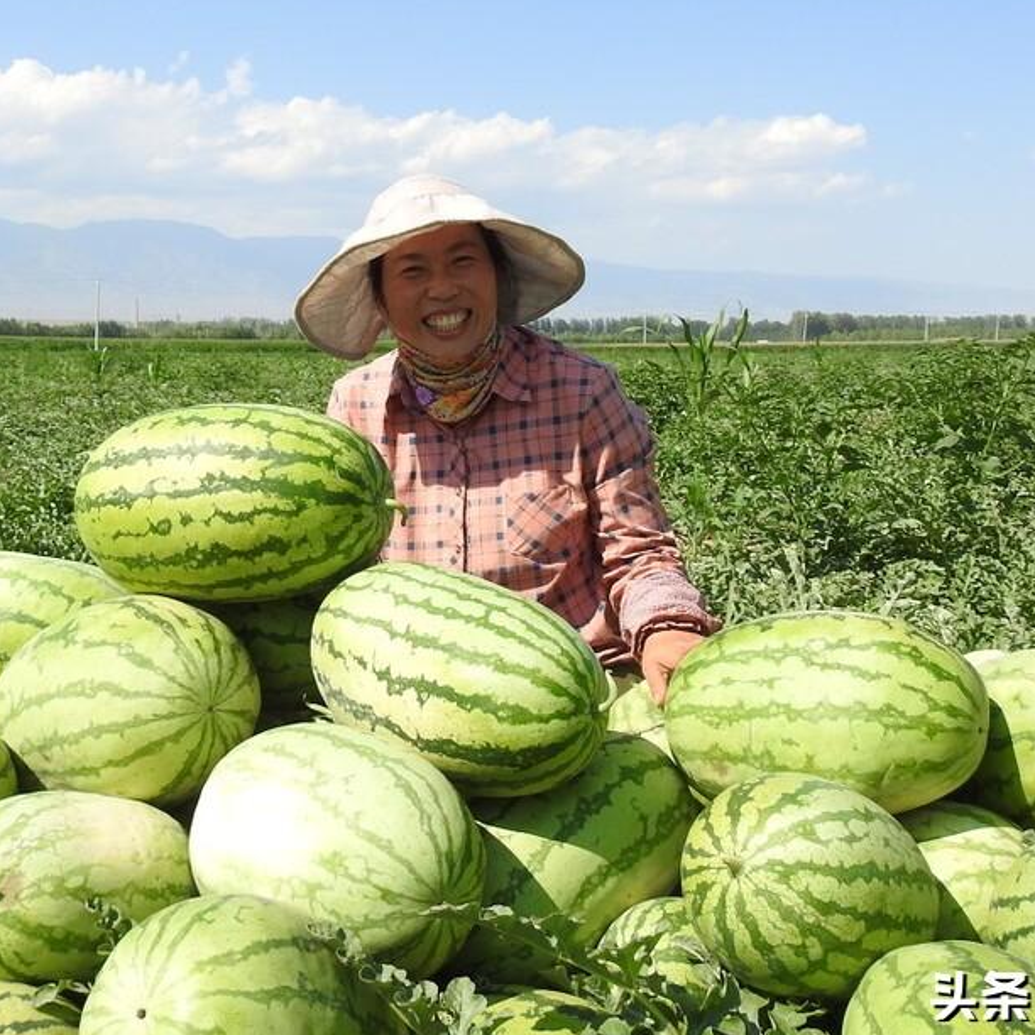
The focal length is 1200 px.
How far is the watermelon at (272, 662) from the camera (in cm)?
245.7
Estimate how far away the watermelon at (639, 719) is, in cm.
271.7
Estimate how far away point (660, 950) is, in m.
2.004
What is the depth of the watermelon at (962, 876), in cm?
214.5
